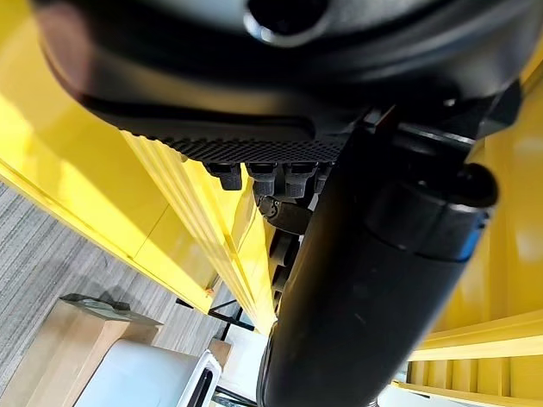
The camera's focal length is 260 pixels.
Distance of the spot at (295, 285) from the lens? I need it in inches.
3.0 inches.
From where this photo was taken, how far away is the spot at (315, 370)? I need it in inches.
3.0 inches.
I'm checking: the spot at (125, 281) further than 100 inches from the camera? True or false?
False.
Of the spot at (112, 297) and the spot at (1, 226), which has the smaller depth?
The spot at (1, 226).
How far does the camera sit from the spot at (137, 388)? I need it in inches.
28.4 inches.
